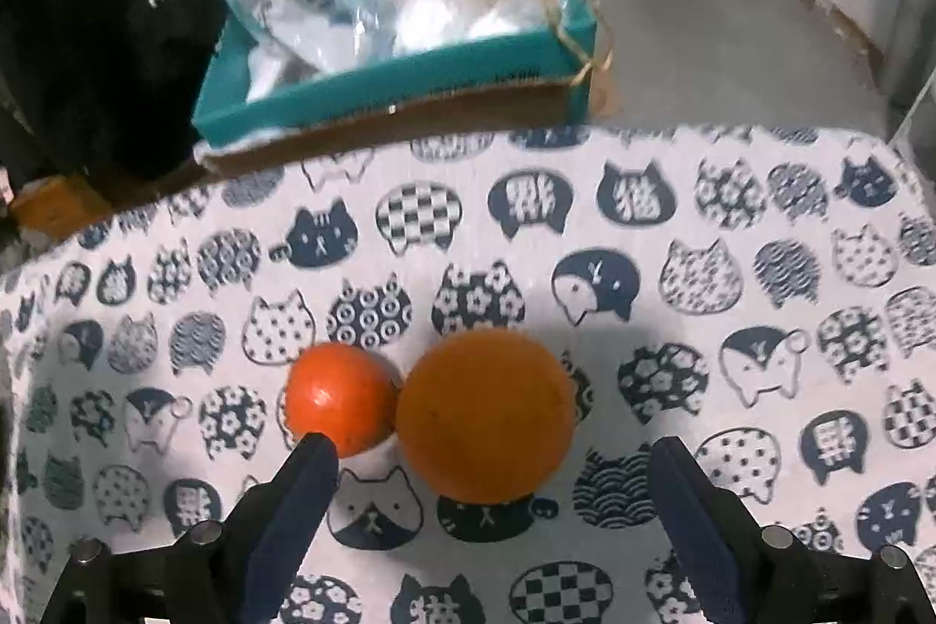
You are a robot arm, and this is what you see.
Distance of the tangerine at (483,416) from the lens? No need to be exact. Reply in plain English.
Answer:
From the viewpoint of this photo, the tangerine at (483,416) is 14 cm away.
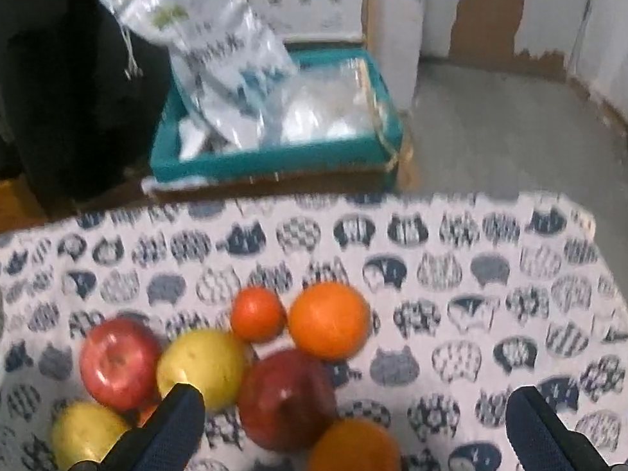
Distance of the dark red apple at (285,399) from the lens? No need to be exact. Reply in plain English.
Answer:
From the viewpoint of this photo, the dark red apple at (285,399) is 23 cm away.
